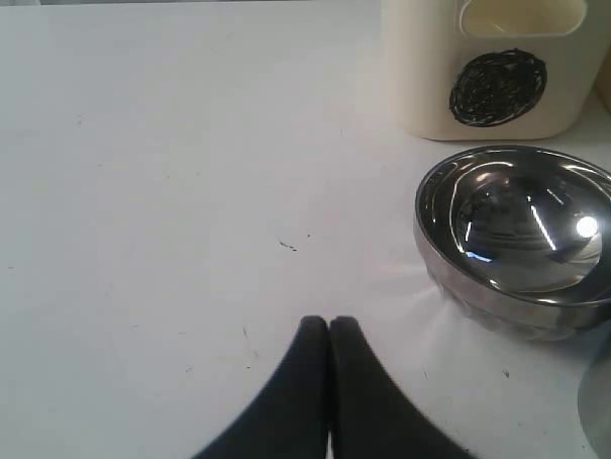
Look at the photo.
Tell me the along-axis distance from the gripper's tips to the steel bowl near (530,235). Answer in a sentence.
Projected onto the approach axis, the distance from the fingertips to the steel bowl near (530,235) comes to 14.3 centimeters.
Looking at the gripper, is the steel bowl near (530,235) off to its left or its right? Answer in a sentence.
For alignment with the steel bowl near (530,235), the direction of travel is right.
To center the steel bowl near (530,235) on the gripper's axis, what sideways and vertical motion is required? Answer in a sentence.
Aligning the claw with the steel bowl near (530,235) in the gripper frame takes 10.8 centimeters to the right and 2.8 centimeters down.
